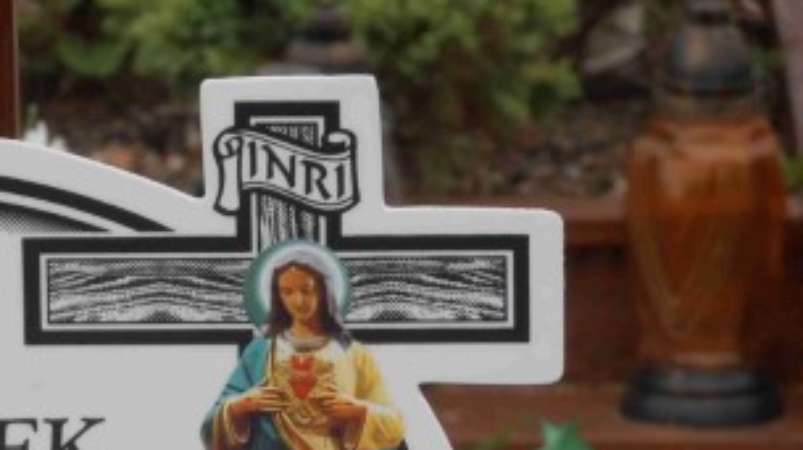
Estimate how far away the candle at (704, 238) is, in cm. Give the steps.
Edge pixels: (709, 0), (701, 429)
Real span ≈ 29.4 cm
Span in the image = √((709 − 701)² + (429 − 0)²) = 429 px
Focal length ≈ 9630 px
Distance from the camera = focal length × real span / span in the image = 9630 × 29.4 / 429 = 660.0 cm
